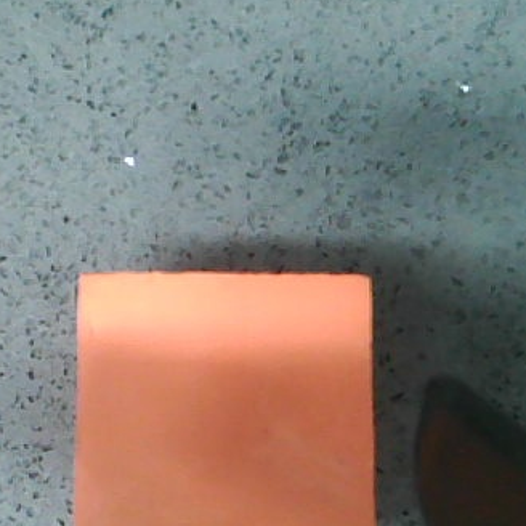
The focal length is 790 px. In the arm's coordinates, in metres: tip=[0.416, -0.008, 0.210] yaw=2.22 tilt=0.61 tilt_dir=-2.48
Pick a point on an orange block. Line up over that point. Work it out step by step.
Orange block: at (225, 433)
Where the gripper would land: (207, 442)
Gap right in the picture ~ 0.004 m
Gap up in the picture ~ 0.002 m
Picture right, in the arm's axes = (cos(yaw), sin(yaw)) = (cos(2.22), sin(2.22)) = (-0.605, 0.797)
Picture up, in the arm's axes = (-sin(yaw), cos(yaw)) = (-0.797, -0.605)
Move = gap right * picture right + gap up * picture up = 0.004 * (-0.605, 0.797) + 0.002 * (-0.797, -0.605) = (-0.004, 0.002) m
Goal = tip + move = (0.416, -0.008) + (-0.004, 0.002) = (0.412, -0.006) m
Length of the move = sqrt((-0.004)**2 + 0.002**2) = 0.004 m
Already lined up (within 0.02 m)? 0.004 < 0.02, so yes
